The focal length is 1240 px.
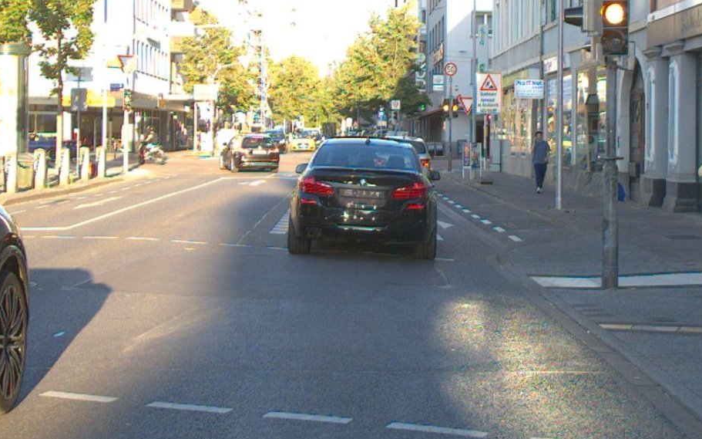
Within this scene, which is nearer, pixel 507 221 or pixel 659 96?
pixel 507 221

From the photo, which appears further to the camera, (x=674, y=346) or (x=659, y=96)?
(x=659, y=96)

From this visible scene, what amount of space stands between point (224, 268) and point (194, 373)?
5.55 metres

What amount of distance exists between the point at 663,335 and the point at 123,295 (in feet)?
15.9

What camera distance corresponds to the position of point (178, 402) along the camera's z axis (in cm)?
705

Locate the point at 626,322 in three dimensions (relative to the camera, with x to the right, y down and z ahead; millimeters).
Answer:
(2263, 804, 10246)

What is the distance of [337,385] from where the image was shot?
747 centimetres

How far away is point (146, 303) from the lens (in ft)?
35.6

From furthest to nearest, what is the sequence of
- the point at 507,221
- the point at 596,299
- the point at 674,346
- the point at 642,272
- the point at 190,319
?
the point at 507,221 > the point at 642,272 > the point at 596,299 > the point at 190,319 > the point at 674,346

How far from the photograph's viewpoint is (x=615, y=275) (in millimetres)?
12672

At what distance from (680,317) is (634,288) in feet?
7.02

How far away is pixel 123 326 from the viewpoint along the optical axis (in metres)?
9.65

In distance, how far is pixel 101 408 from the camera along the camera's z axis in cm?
685

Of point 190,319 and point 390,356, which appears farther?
point 190,319

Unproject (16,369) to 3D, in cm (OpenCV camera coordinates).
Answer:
(-177, 76, 674)

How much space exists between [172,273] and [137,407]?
6325 mm

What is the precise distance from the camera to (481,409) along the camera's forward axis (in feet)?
22.5

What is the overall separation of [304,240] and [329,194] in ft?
3.19

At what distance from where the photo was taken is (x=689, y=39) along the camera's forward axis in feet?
77.8

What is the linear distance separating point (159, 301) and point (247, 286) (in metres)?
1.44

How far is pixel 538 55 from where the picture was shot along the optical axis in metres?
42.7

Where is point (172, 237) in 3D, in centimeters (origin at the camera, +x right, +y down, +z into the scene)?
(-251, 23, 1763)

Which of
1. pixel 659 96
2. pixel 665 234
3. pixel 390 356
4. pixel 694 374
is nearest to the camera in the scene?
pixel 694 374
